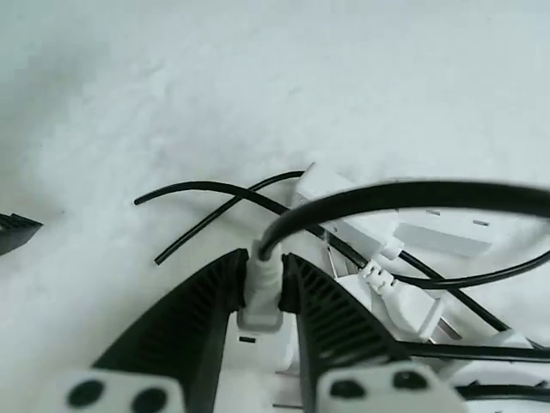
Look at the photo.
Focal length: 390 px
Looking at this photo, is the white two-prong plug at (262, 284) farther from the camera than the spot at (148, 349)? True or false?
true
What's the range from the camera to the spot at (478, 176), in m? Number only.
0.219
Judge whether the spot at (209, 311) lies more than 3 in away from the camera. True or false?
true
